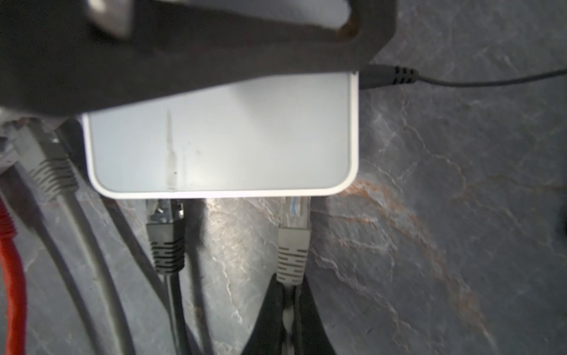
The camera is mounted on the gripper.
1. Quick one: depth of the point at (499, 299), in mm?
91
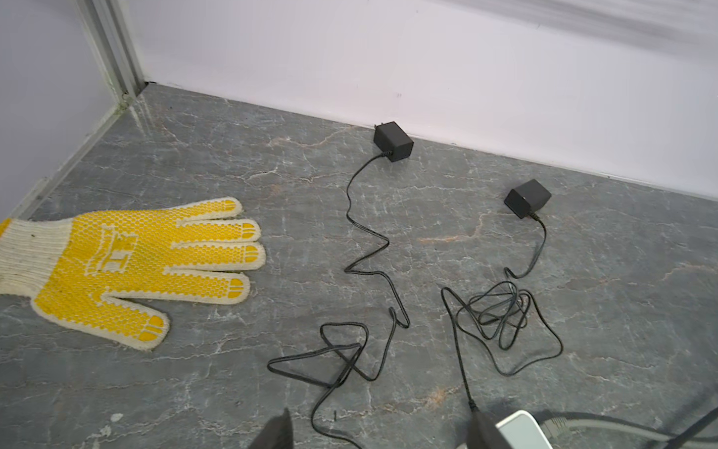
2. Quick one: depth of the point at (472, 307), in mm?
352
